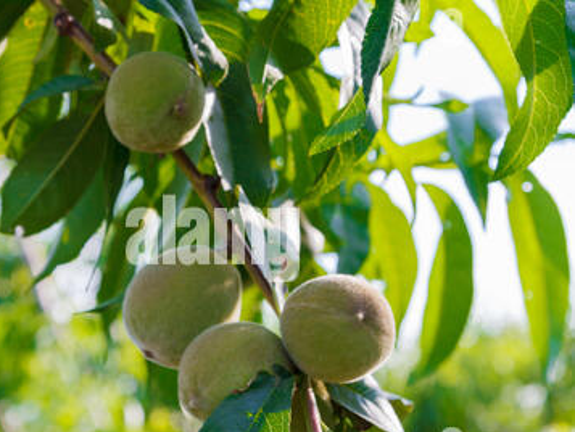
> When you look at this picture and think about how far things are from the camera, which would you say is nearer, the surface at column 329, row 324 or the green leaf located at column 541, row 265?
the surface at column 329, row 324
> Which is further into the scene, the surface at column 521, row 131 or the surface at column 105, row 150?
the surface at column 105, row 150
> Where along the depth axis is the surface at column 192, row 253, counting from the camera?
21.0 inches
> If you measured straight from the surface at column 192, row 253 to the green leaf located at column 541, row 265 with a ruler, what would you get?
7.5 inches
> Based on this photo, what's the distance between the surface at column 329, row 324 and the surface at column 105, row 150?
6.4 inches
